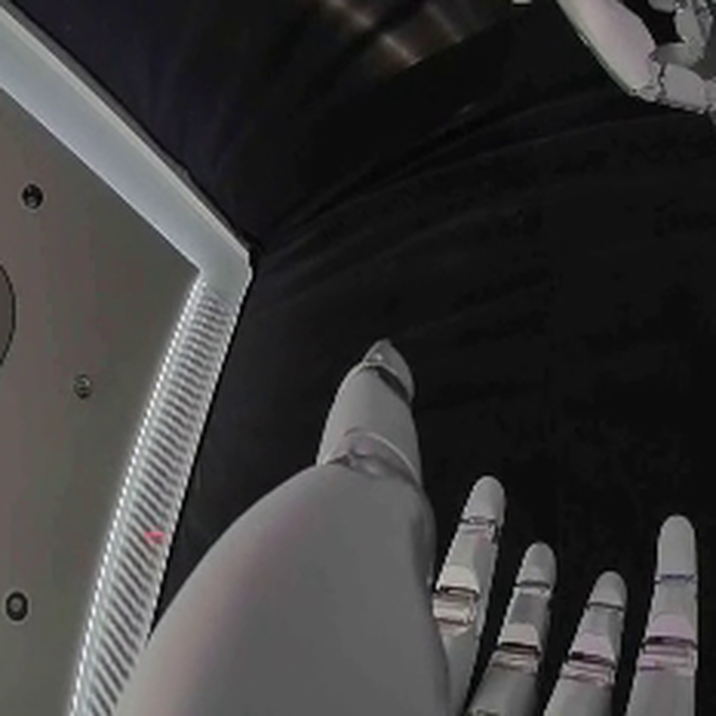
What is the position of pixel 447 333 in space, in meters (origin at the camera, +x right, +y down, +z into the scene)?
(0.205, -0.050, 0.967)

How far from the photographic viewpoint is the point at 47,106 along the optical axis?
4.153 feet

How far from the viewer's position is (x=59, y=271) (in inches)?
51.10

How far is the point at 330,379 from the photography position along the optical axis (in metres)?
1.188

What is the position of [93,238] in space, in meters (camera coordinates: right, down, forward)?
(-0.986, -0.413, 1.418)

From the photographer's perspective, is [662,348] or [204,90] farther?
[204,90]

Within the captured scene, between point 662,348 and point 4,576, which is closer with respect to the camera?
point 662,348

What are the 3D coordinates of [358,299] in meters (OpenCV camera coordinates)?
(-0.001, -0.141, 1.264)

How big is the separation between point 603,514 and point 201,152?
5.719ft

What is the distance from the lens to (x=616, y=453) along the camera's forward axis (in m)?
0.600

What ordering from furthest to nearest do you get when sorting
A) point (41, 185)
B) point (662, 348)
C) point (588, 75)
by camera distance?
point (41, 185) > point (588, 75) > point (662, 348)

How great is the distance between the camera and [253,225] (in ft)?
6.394

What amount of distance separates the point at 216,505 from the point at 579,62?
1534 millimetres

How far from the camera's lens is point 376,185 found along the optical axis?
58.99 inches

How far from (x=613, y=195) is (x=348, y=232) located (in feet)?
2.901

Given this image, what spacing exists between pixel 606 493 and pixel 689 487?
0.136m

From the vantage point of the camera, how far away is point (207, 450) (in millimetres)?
1530

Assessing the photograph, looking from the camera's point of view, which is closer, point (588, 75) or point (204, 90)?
point (588, 75)

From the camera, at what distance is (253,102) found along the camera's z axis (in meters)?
1.414

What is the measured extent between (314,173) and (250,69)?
0.412 m

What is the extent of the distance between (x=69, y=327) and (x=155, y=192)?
59.1 cm

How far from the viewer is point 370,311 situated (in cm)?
119.7

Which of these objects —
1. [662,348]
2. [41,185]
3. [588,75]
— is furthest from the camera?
[41,185]
